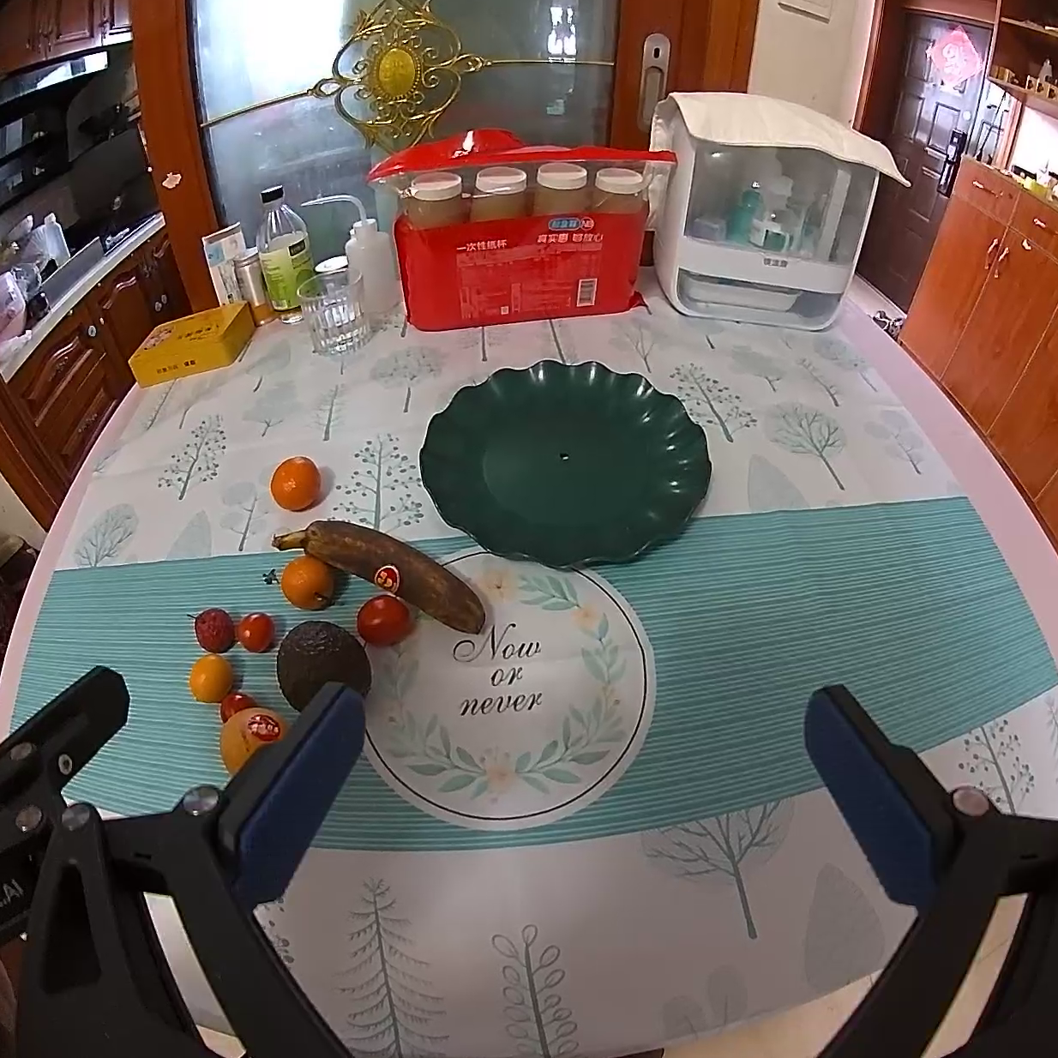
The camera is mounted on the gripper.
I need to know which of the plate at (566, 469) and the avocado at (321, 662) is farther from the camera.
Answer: plate
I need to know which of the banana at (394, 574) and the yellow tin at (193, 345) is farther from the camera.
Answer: yellow tin
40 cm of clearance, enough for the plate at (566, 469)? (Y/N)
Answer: Y
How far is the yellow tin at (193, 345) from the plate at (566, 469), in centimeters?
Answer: 54.0
